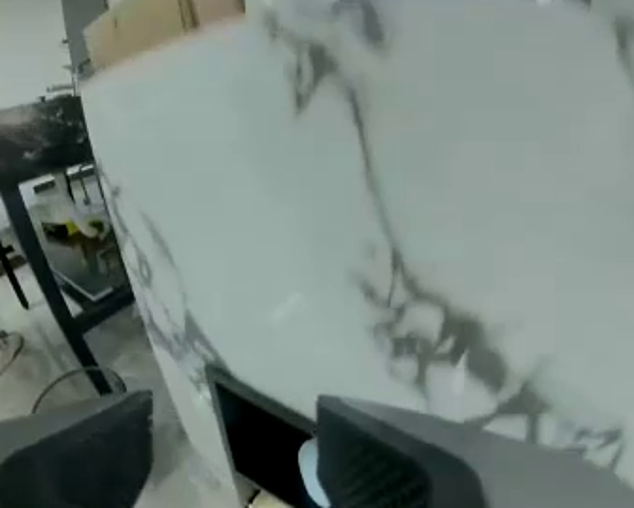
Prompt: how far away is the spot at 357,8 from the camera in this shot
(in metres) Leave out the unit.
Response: 0.07

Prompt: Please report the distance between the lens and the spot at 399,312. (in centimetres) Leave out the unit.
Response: 11

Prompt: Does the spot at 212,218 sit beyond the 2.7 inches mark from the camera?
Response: Yes.

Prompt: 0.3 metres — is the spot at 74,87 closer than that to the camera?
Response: No.

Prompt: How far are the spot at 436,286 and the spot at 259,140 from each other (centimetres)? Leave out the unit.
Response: 8

